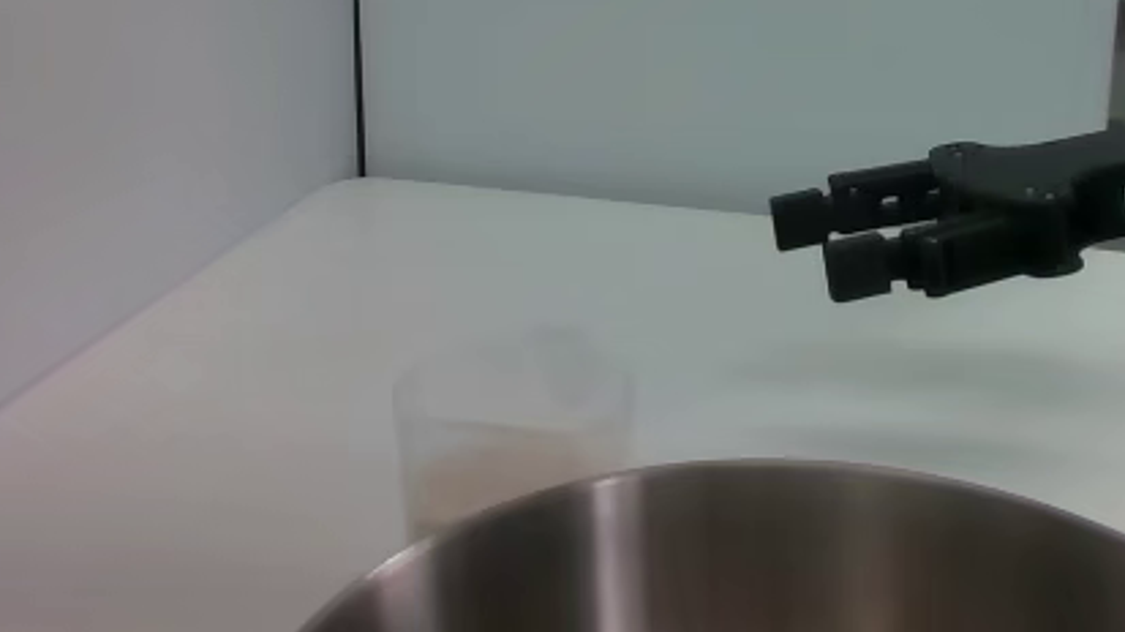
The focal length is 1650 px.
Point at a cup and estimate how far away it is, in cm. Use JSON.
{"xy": [508, 437], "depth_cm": 47.2}
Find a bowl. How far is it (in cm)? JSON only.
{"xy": [834, 587], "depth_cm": 42.6}
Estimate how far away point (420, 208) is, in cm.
87.8
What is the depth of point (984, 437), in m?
0.627
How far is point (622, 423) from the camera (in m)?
0.488
